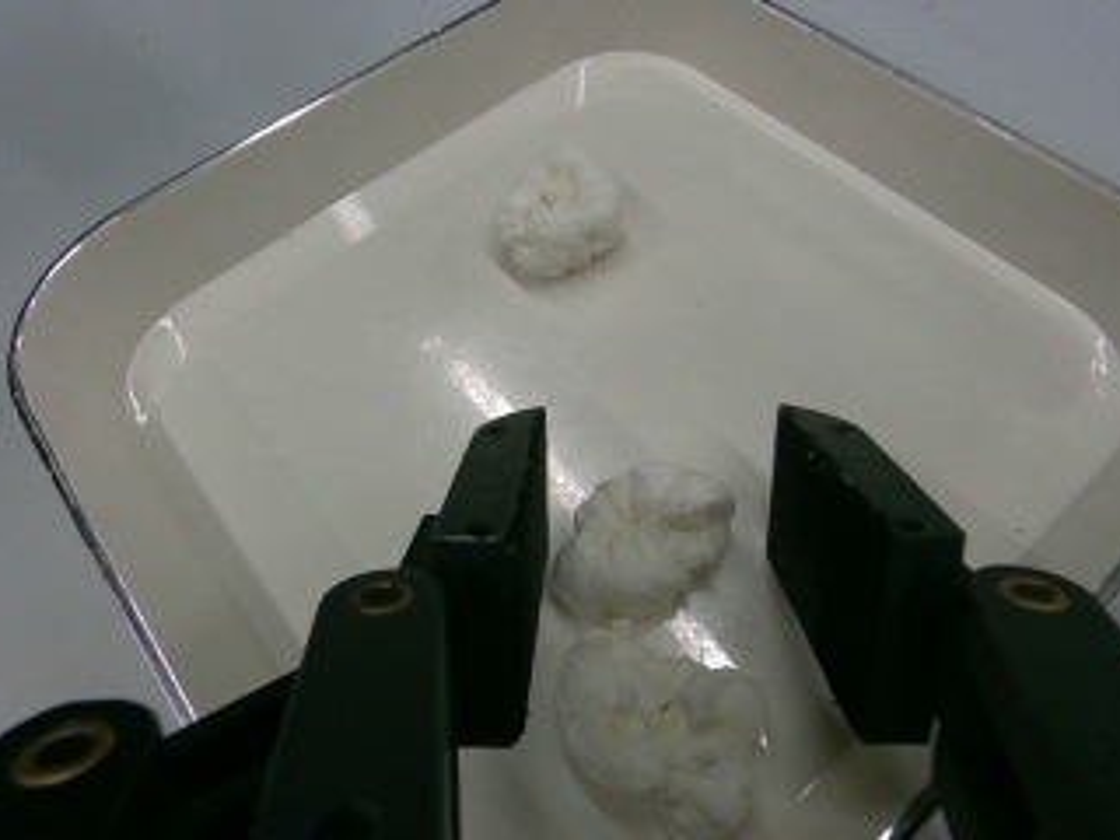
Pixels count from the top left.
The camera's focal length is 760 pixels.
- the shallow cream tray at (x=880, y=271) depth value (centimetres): 13.5
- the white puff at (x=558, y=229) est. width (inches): 0.9
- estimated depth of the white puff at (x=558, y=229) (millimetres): 129
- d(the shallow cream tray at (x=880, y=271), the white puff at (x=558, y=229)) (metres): 0.057
